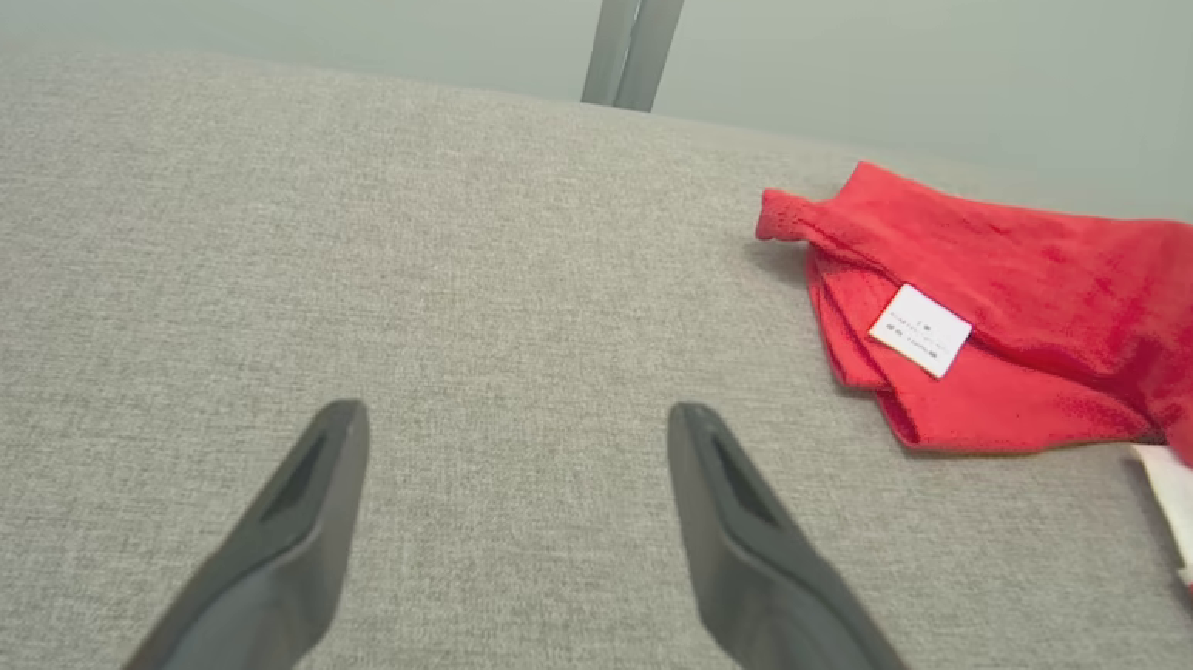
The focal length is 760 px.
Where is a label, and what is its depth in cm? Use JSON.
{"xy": [920, 331], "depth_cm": 24.6}
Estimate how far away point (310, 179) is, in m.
0.289
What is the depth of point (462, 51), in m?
0.684
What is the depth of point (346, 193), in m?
0.285
